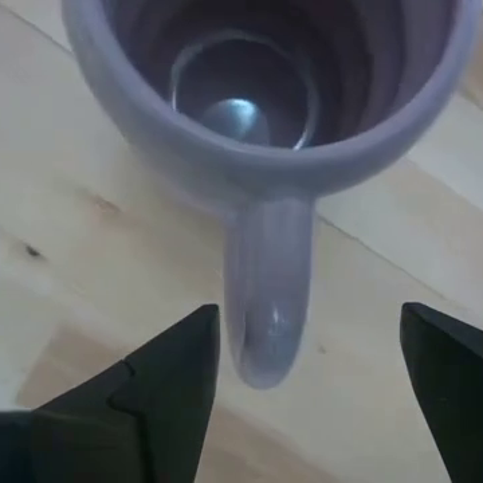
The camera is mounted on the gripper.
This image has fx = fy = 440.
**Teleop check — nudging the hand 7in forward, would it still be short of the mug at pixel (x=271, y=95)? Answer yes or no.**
no

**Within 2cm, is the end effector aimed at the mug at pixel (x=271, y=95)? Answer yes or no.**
no

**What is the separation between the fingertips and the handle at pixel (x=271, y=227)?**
31mm, roughly.

